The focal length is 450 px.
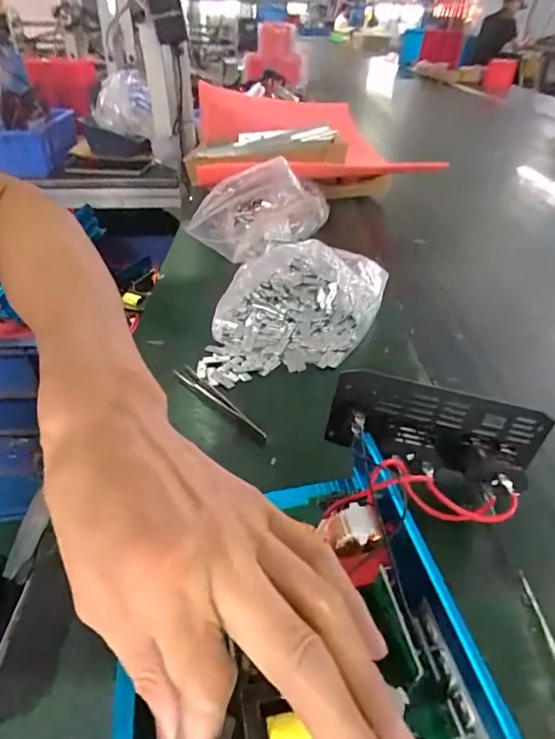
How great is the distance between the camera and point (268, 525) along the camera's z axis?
0.18 m

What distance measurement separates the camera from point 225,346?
0.43 m

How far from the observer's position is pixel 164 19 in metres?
0.71

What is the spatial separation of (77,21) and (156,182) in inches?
62.79

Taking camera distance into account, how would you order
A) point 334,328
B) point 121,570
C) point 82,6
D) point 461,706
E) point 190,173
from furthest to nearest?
point 82,6 > point 190,173 > point 334,328 > point 461,706 > point 121,570

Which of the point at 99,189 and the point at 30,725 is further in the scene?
the point at 99,189

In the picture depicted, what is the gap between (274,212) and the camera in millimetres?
609

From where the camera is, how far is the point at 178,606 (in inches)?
5.61

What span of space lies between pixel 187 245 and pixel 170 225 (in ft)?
0.19

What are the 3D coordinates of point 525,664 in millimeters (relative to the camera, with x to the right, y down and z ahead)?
(123, 146, 223)

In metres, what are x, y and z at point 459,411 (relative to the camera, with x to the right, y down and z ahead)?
(0.117, 0.027, 0.288)

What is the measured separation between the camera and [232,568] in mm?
150

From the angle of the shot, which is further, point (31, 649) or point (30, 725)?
point (31, 649)

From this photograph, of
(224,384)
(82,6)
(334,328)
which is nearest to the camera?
(224,384)

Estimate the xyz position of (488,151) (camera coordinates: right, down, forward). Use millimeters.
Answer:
(466, -482, 993)

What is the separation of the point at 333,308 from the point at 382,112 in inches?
62.48

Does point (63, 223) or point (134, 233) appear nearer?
point (63, 223)

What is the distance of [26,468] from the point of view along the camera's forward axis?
91.1 cm

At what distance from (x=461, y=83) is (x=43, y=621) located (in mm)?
2350

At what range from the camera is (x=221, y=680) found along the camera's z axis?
14.9cm

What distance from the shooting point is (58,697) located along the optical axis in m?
0.21

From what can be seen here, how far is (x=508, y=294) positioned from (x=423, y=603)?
134.3cm

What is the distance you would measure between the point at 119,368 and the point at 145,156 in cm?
88.7
